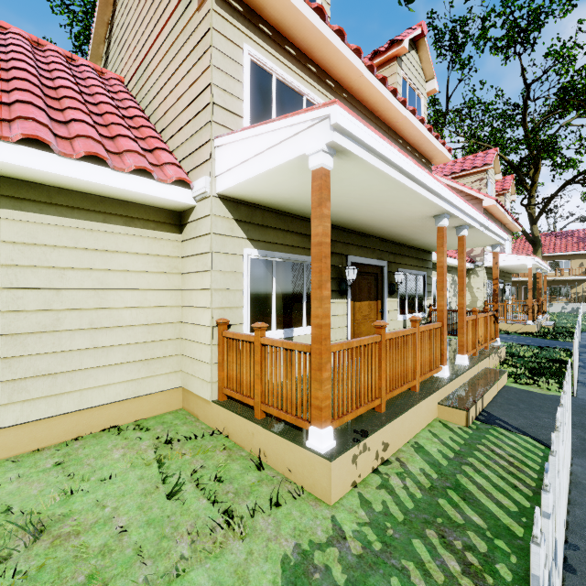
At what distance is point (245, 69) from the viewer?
430 cm

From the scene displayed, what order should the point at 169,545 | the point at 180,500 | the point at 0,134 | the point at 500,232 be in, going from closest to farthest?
the point at 169,545 < the point at 180,500 < the point at 0,134 < the point at 500,232

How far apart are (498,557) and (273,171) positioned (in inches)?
152

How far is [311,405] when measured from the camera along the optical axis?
2762 mm

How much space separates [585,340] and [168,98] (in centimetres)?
1656

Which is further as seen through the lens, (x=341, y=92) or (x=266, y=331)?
(x=341, y=92)

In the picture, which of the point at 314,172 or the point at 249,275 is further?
the point at 249,275

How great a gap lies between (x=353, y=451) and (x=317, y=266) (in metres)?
1.79

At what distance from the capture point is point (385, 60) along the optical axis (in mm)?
7977

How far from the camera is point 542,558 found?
3.43 ft

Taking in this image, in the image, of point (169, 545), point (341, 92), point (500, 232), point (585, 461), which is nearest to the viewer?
point (169, 545)

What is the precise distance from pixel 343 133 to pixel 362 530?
11.0ft

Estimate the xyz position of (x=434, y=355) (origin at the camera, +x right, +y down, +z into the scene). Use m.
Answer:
(2.33, 1.04, 4.84)

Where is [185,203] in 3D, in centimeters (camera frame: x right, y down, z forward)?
(-152, -126, 414)

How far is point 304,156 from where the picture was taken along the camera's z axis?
113 inches

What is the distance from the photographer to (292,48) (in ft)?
16.4

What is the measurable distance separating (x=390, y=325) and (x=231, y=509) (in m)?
5.98

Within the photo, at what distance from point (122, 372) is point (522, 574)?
174 inches

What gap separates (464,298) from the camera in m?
5.88

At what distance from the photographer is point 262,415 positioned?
3367mm

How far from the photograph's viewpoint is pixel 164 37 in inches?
197

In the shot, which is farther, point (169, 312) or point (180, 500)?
point (169, 312)

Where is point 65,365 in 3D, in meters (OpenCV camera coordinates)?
(-2.74, 0.88, 3.53)
